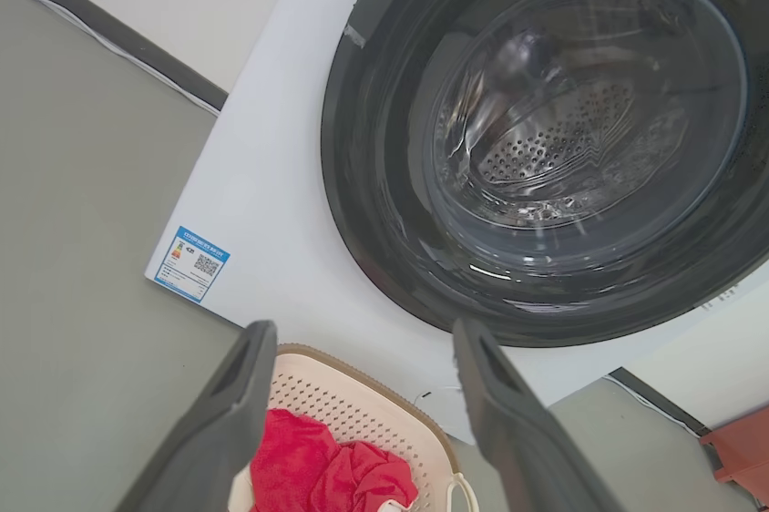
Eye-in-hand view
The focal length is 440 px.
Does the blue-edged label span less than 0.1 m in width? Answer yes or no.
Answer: yes
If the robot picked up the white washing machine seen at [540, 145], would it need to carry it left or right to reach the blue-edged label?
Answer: left
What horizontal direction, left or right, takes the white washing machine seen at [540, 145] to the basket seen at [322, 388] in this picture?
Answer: left
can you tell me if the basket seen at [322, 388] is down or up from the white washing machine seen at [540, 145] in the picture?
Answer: down
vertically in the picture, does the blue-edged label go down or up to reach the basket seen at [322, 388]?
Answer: down
